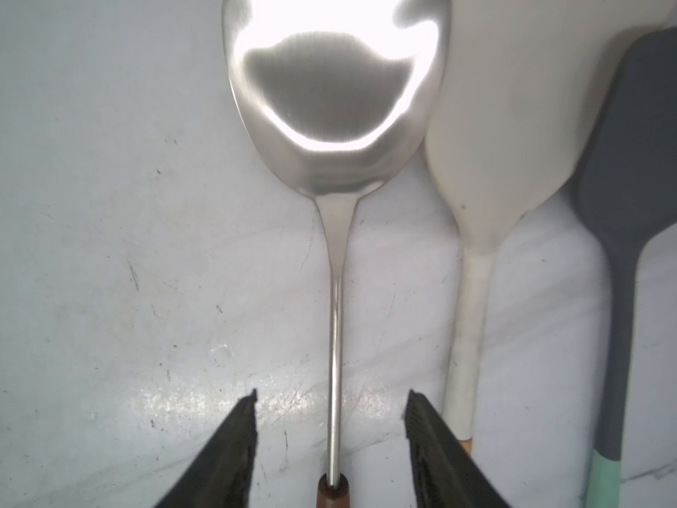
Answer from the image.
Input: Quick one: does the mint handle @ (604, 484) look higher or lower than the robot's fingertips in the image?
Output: lower
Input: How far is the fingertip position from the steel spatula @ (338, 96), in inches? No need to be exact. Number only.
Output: 5
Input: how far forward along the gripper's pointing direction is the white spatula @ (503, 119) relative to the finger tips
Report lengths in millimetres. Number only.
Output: 83
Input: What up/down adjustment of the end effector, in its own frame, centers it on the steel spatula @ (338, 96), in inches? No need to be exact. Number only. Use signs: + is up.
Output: 3
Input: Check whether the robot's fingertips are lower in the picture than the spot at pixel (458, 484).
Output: no
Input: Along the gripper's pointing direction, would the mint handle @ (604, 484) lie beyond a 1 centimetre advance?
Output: yes
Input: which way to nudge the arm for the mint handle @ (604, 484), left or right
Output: right
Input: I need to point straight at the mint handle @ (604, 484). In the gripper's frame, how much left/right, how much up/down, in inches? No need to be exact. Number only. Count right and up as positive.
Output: 6, -4
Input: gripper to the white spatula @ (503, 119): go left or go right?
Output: right
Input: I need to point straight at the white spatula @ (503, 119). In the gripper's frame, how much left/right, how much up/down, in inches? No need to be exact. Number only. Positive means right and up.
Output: 3, 3
